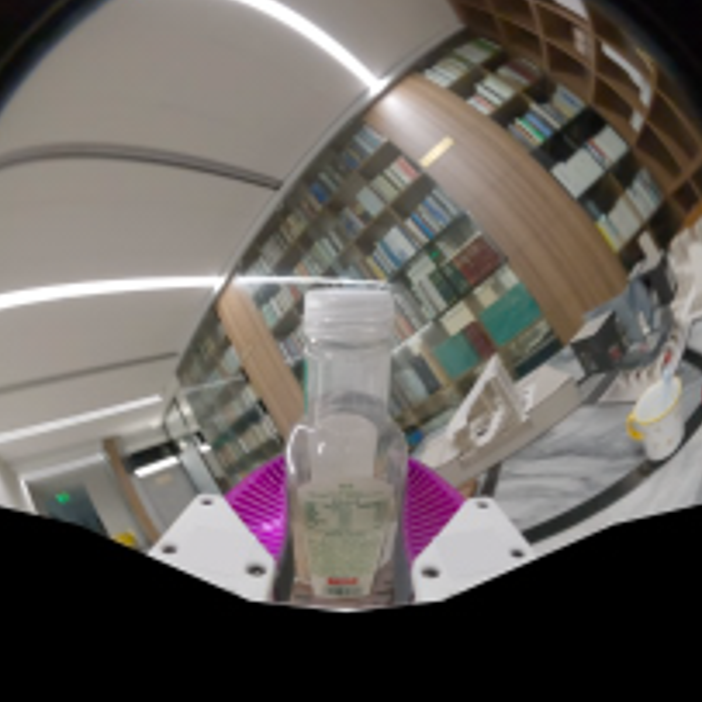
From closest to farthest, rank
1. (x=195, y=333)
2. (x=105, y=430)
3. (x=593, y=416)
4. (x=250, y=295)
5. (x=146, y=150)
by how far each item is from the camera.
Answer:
(x=593, y=416), (x=146, y=150), (x=250, y=295), (x=195, y=333), (x=105, y=430)

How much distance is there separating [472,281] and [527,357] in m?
0.704

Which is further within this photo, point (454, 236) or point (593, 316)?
point (454, 236)

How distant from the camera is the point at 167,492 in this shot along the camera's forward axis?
5.779 m

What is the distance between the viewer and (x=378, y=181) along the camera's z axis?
2307 mm

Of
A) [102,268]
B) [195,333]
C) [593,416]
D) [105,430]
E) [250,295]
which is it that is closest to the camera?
[593,416]

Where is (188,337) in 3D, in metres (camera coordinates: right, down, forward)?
(-2.539, -0.196, 4.251)

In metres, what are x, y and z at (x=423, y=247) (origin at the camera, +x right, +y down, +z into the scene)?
(0.572, -0.808, 2.227)

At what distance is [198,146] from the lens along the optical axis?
5.968 feet

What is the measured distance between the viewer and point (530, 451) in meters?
0.643

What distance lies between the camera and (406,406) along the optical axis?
2538 mm

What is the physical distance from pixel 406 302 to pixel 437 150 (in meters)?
1.317

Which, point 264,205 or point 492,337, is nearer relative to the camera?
point 492,337

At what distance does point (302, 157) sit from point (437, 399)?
8.697ft

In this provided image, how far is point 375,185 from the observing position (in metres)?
2.330

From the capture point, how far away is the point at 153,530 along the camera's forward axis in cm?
478.1

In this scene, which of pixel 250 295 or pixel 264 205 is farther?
pixel 250 295

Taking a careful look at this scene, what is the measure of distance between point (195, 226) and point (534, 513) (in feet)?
10.754

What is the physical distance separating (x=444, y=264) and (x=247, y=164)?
78.64 inches

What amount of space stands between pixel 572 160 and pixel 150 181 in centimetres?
335.6

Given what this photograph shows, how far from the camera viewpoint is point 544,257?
174.3cm

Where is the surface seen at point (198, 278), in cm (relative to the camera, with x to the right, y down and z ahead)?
(-186.8, -87.8, 330.6)

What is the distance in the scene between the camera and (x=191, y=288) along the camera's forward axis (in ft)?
11.192
